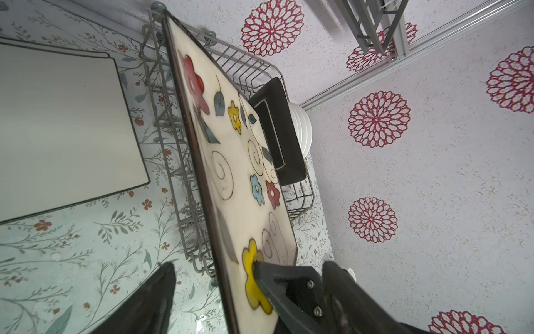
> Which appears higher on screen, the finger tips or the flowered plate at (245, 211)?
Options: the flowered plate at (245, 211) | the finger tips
the flowered plate at (245, 211)
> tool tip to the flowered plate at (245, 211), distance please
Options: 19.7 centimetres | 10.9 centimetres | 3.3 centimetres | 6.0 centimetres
6.0 centimetres
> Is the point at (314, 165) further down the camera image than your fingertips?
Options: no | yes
no
